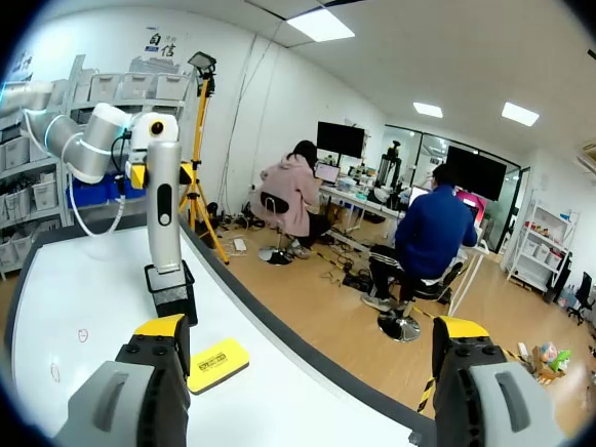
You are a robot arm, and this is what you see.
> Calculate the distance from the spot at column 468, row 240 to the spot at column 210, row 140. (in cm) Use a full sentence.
A string stretched from the spot at column 468, row 240 to the spot at column 210, row 140 would measure 277.0 centimeters.
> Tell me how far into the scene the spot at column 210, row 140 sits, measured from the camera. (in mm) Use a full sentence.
The spot at column 210, row 140 is at a depth of 2361 millimeters.
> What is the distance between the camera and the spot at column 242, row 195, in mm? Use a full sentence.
Looking through the camera, the spot at column 242, row 195 is about 2960 millimeters away.
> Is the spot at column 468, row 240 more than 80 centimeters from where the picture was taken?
Yes
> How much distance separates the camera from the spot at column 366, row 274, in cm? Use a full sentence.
In this image, the depth of the spot at column 366, row 274 is roughly 212.3 centimeters.
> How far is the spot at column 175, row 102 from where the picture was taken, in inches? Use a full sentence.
In this image, the depth of the spot at column 175, row 102 is roughly 56.5 inches.
